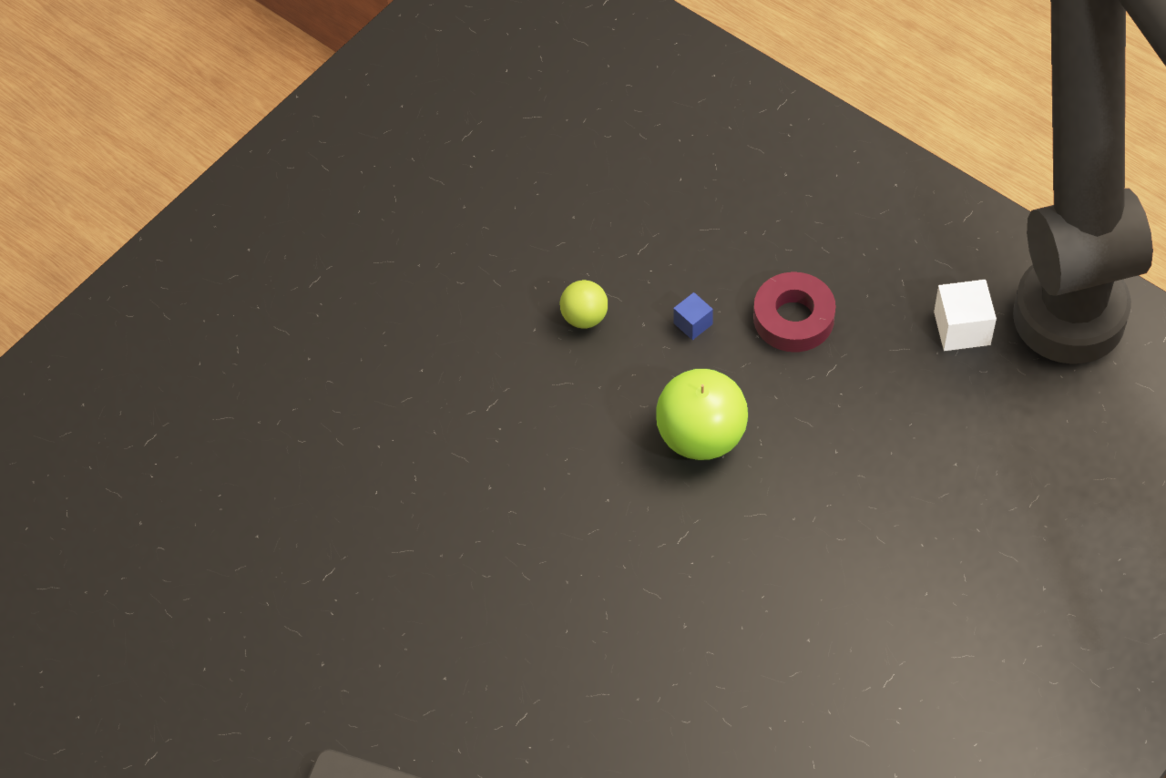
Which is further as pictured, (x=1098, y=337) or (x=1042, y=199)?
(x=1042, y=199)

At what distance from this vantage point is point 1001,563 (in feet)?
5.96

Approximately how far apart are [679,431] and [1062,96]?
38.9 centimetres

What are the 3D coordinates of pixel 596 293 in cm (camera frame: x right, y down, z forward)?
(1.1, -7.8, 191.6)

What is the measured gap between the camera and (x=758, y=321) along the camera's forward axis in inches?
75.62

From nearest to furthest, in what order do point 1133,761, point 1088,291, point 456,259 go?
1. point 1133,761
2. point 1088,291
3. point 456,259

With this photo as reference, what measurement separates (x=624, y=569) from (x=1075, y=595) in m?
0.35

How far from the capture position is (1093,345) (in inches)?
74.18

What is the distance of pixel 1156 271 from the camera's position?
9.881 feet

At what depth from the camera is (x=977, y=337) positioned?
1909 millimetres

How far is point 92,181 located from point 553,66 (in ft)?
4.03

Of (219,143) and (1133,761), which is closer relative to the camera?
(1133,761)

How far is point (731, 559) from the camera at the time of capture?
1.82 meters

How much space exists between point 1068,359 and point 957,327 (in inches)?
3.74

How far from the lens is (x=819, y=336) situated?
191.5 cm

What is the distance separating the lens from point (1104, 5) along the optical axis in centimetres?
169.0

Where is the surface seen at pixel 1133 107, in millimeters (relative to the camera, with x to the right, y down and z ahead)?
(745, -380, 3153)

